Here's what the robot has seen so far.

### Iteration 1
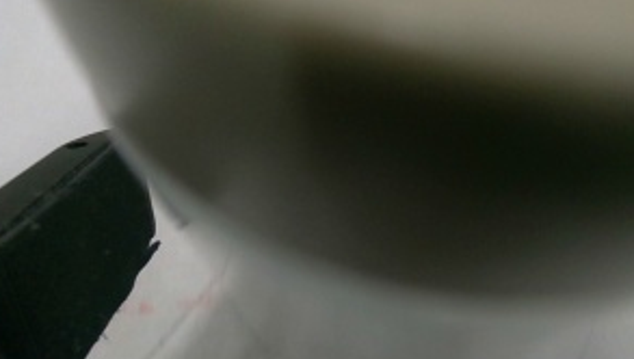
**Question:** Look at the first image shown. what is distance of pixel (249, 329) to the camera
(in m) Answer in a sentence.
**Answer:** Along the camera's viewing axis, pixel (249, 329) is 0.126 metres out.


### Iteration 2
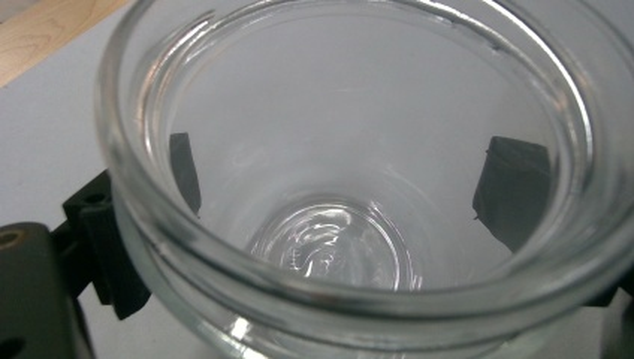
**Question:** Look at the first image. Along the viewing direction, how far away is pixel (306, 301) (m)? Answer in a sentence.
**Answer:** Pixel (306, 301) lies at roughly 0.115 metres from the camera.

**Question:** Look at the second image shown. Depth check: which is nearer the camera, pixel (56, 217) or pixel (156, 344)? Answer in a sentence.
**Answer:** Of pixel (56, 217) and pixel (156, 344), the shallower in depth is pixel (156, 344).

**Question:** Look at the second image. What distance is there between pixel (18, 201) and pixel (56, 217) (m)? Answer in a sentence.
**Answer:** A string stretched from pixel (18, 201) to pixel (56, 217) would measure 0.023 metres.

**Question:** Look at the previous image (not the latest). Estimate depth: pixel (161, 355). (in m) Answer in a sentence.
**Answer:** The depth of pixel (161, 355) is 0.123 metres.

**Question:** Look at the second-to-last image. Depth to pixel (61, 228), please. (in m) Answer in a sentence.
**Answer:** The z-distance from the camera to pixel (61, 228) is 0.066 metres.

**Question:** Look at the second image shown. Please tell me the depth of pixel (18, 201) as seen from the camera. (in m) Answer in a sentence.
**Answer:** The camera sees pixel (18, 201) at a depth of 0.157 metres.

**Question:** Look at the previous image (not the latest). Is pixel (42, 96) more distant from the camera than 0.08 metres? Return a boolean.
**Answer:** True

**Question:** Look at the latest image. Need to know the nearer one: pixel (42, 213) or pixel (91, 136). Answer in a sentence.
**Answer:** Weighing pixel (42, 213) against pixel (91, 136) for camera distance, the nearer is pixel (42, 213).

